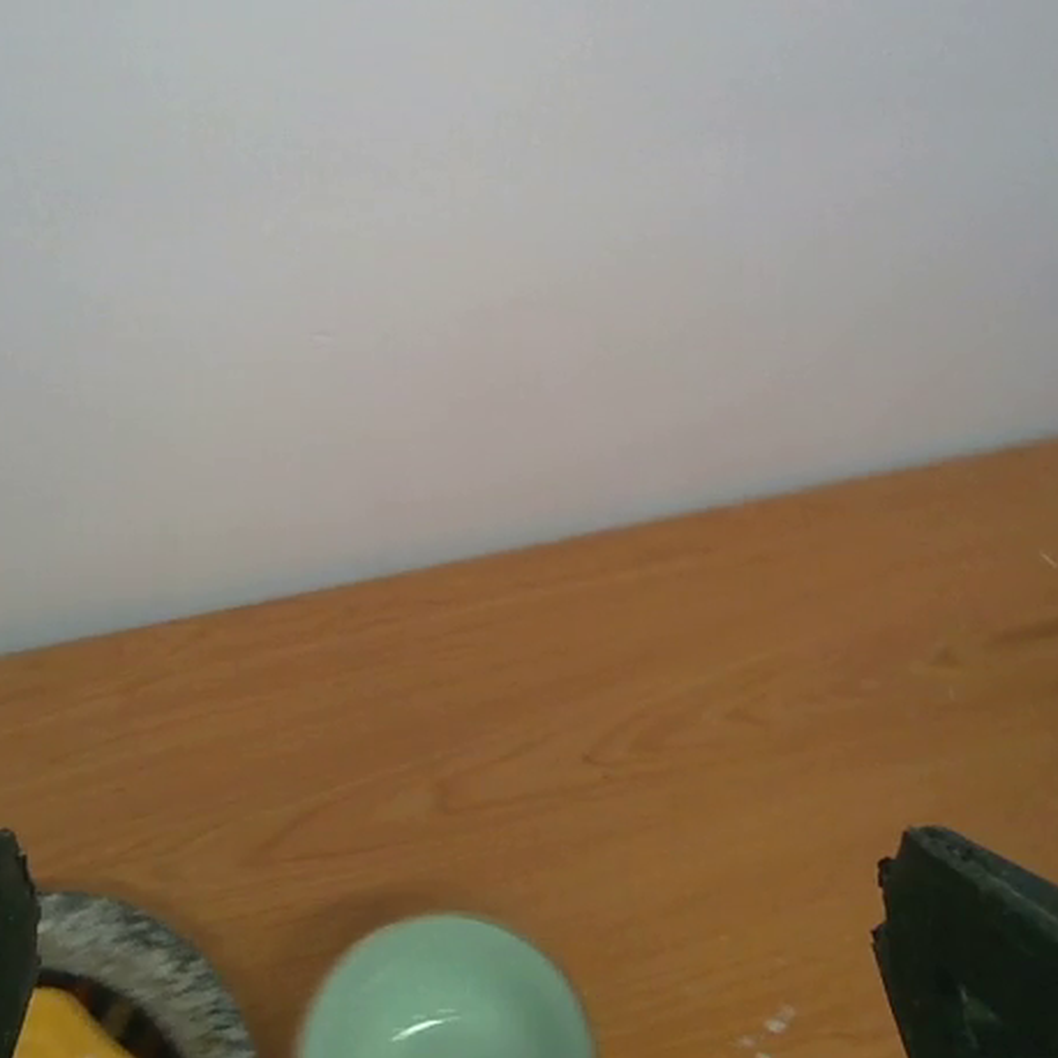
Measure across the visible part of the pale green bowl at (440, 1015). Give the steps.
True size ≈ 11.3 cm
Opposite edges: (308, 1011), (583, 1011)
Size in the image = 583 - 308 = 275 px
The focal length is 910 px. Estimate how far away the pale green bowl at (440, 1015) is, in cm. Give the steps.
Distance = focal length × true size / size in the image = 910 × 11.3 / 275 = 37.4 cm
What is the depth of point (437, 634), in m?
0.619
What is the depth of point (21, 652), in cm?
62.4
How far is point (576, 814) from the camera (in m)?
0.506
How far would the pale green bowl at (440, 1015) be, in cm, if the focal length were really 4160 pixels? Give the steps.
Distance = focal length × true size / size in the image = 4160 × 11.3 / 275 = 170.9 cm
